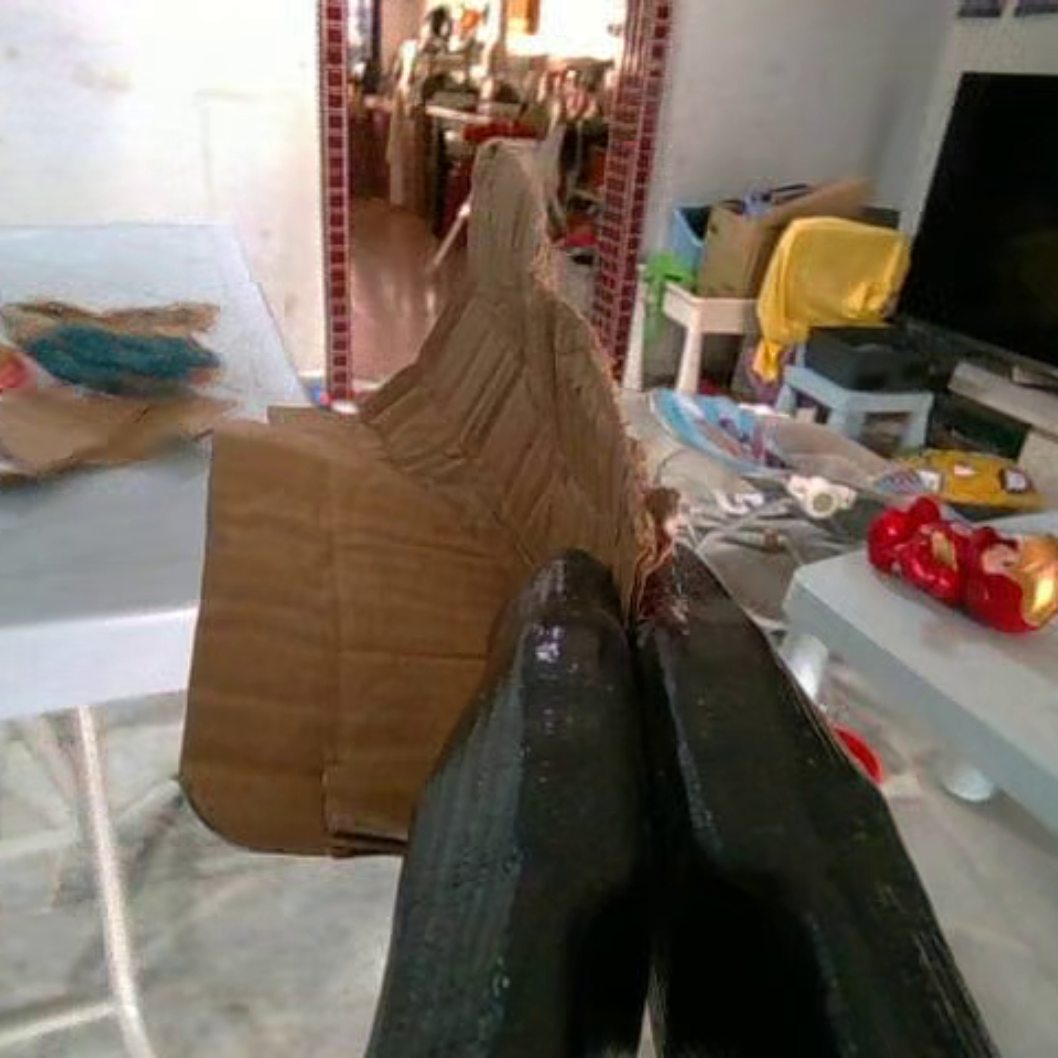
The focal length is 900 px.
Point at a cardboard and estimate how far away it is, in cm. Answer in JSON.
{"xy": [371, 541], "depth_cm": 14.2}
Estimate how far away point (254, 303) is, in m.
0.75
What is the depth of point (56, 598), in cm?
34.2
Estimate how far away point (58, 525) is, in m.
0.39
